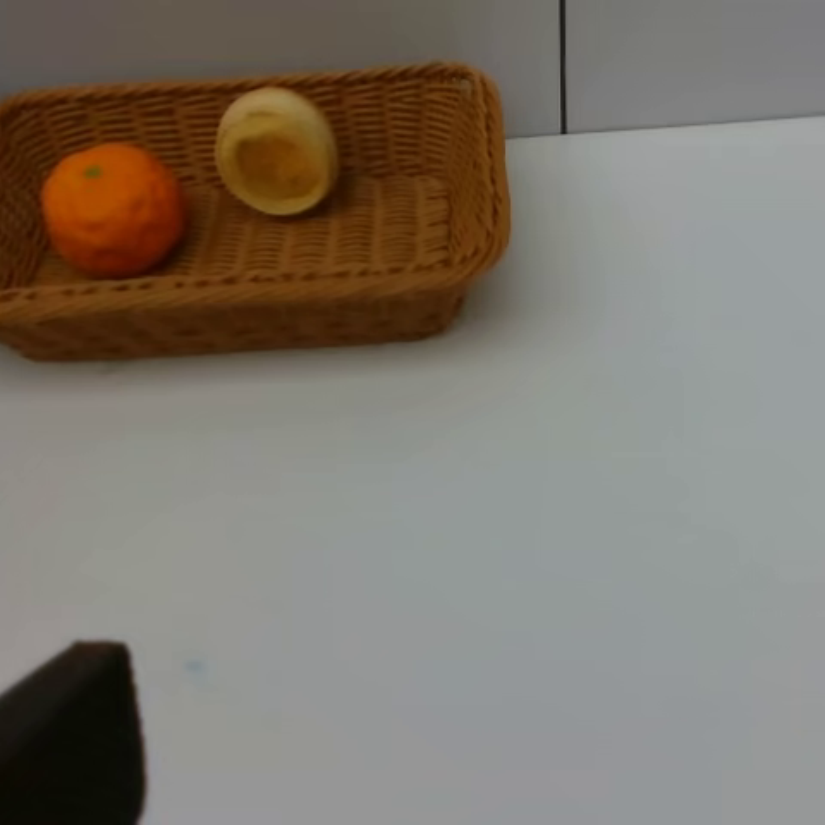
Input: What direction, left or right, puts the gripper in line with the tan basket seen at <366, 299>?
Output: My answer: left.
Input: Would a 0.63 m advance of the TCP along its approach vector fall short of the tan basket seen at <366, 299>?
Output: No
